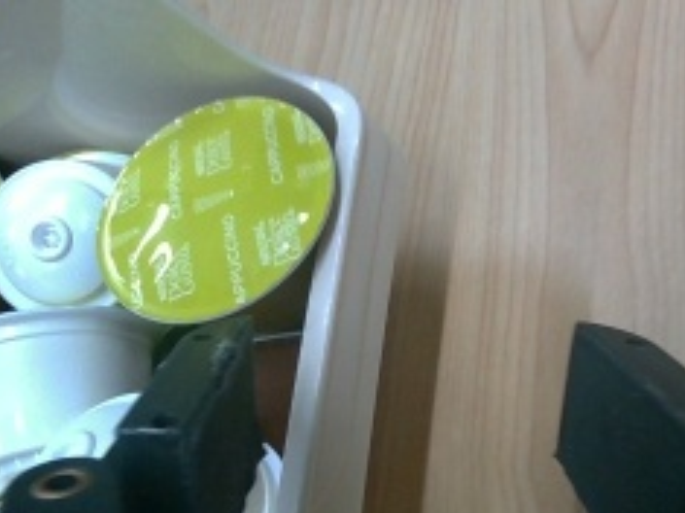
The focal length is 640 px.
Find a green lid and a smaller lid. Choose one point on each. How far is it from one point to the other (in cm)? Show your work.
Green lid: pixel (217, 208), depth ≈ 12.7 cm
Smaller lid: pixel (42, 217), depth ≈ 14.0 cm
Gap in the image plane ≈ 4.2 cm
Depth gap = 14.0 - 12.7 = 1.3 cm
Straight-line distance = √(gap in the image plane² + depth gap²) = √(4.2² + 1.3²) = 4.4 cm
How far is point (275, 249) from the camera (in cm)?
12.0
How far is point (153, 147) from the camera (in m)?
0.14
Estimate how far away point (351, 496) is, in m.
0.12
